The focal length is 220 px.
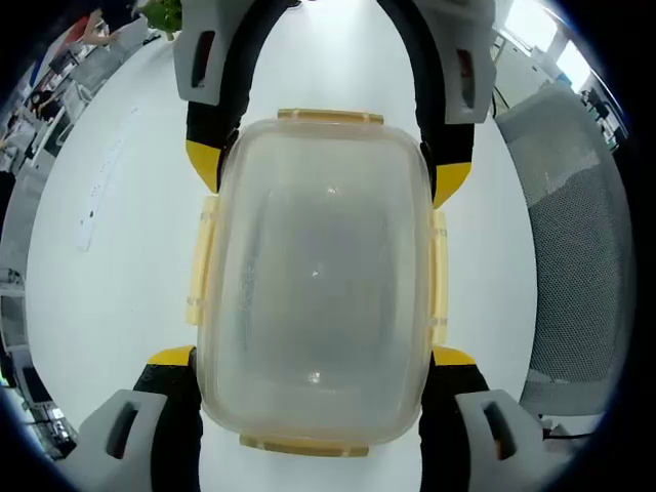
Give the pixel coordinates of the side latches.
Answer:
[203, 261]

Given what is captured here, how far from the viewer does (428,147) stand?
8.7 cm

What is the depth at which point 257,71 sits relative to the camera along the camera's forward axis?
0.730ft

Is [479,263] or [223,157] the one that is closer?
[223,157]

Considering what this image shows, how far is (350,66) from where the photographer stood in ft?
0.720

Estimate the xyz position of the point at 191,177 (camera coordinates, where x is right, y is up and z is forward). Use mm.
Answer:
(-132, 71, 181)

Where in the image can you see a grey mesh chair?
(575, 265)

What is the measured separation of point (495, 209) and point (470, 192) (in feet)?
0.116

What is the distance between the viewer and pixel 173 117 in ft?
0.686

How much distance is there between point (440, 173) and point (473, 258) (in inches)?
4.24

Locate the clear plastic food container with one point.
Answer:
(318,276)

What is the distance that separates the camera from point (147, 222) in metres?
0.172

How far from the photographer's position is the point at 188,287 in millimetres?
156

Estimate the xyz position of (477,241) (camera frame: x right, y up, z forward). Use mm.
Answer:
(139, 7, 160)

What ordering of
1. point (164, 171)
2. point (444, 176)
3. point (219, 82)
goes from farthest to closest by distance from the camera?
1. point (164, 171)
2. point (444, 176)
3. point (219, 82)

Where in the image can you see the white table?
(113,236)

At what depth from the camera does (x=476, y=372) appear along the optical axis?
0.065 m

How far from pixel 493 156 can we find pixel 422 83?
0.207 meters

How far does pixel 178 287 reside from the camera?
0.514ft

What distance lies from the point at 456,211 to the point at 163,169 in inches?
12.08

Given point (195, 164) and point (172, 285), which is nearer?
point (195, 164)
